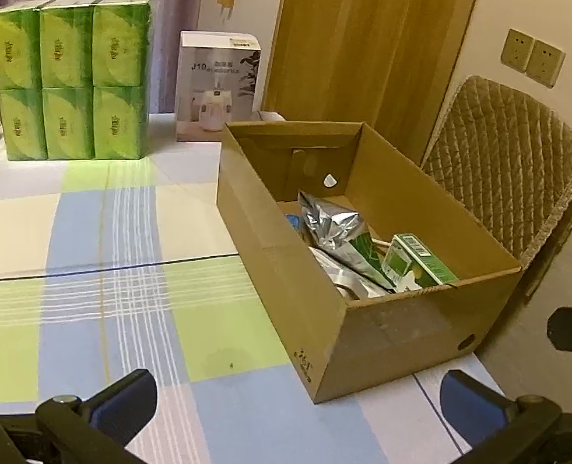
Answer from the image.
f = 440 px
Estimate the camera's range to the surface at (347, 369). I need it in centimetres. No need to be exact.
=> The distance between the lens and the surface at (347, 369) is 35 centimetres.
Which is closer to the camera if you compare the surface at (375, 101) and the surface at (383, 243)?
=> Comparing the surface at (375, 101) with the surface at (383, 243), the nearer to the camera is the surface at (383, 243).
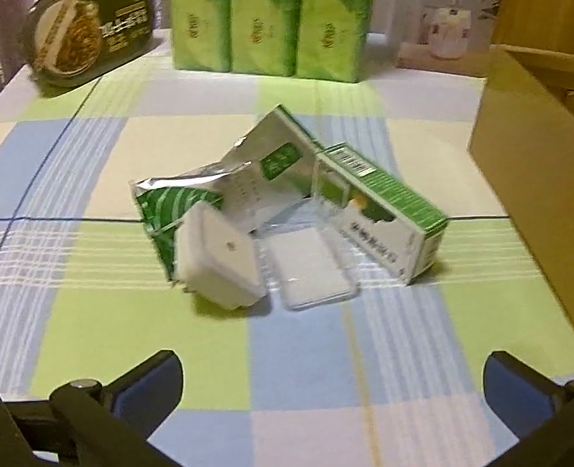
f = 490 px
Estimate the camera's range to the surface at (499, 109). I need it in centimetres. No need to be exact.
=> The distance between the lens and the surface at (499, 109) is 42 centimetres.
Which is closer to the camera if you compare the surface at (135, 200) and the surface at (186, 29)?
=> Comparing the surface at (135, 200) with the surface at (186, 29), the nearer to the camera is the surface at (135, 200).
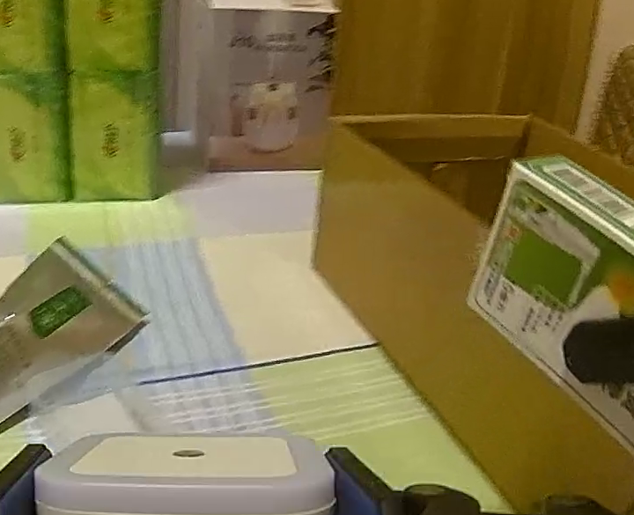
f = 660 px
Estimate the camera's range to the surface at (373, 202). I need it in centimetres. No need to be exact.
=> The distance between the lens and the surface at (373, 202) is 43 centimetres.
